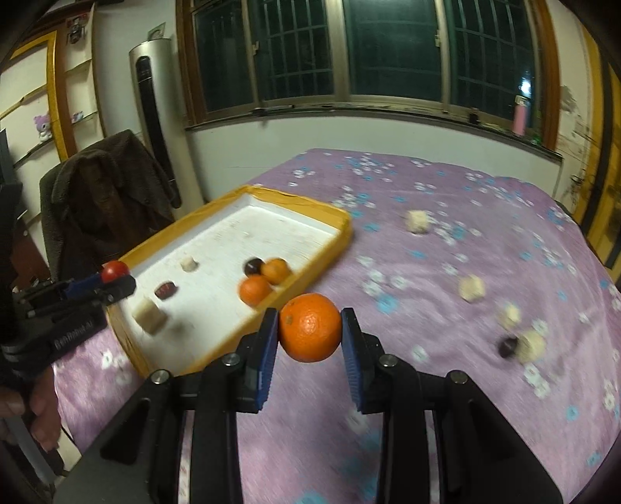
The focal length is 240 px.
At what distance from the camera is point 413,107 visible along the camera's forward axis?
1042 mm

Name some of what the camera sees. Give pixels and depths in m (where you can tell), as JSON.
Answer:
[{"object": "purple flowered cloth", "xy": [427, 271], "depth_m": 0.268}, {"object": "orange", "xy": [309, 328], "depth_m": 0.099}, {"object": "dark fruit", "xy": [507, 346]}]

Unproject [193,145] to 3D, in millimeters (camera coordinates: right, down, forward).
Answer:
(-1003, -968, 1757)

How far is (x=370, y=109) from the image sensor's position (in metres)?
1.077

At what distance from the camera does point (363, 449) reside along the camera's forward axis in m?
0.130

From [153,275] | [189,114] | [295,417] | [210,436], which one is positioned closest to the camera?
[210,436]

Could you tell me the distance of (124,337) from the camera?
187mm

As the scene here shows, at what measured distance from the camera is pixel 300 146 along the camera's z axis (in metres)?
1.397

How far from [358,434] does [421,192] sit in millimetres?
453

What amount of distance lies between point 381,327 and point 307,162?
1.708 ft

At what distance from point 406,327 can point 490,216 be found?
1.075 feet

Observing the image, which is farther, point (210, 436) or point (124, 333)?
point (124, 333)

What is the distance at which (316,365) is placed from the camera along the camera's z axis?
194 millimetres

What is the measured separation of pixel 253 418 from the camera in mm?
157

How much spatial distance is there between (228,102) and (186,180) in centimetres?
71.9

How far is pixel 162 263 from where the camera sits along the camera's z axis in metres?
0.314

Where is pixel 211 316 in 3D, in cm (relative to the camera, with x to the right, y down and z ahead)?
(-10.5, 6.6, 24.2)

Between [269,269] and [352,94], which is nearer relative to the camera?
[269,269]
